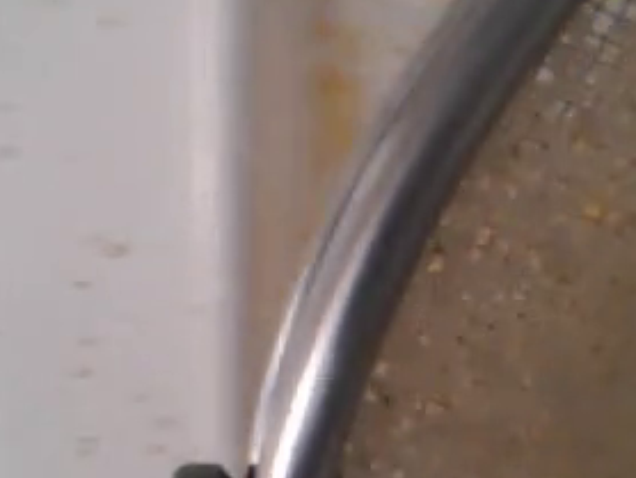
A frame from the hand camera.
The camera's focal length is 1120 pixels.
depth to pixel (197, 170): 0.198 meters.
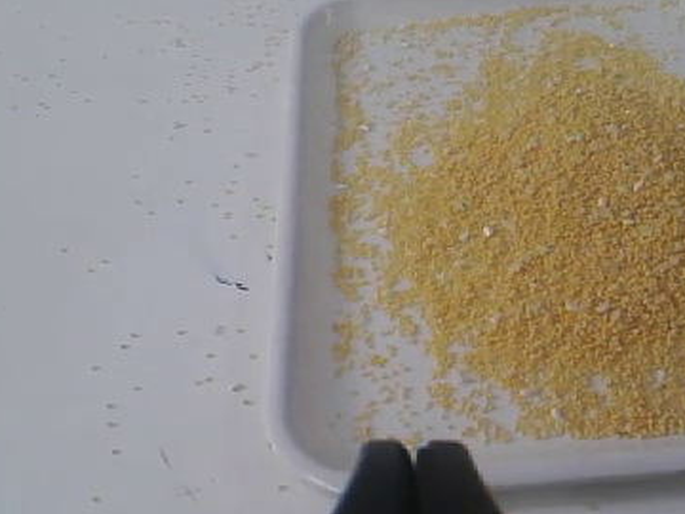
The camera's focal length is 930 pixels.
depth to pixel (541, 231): 0.323 meters.
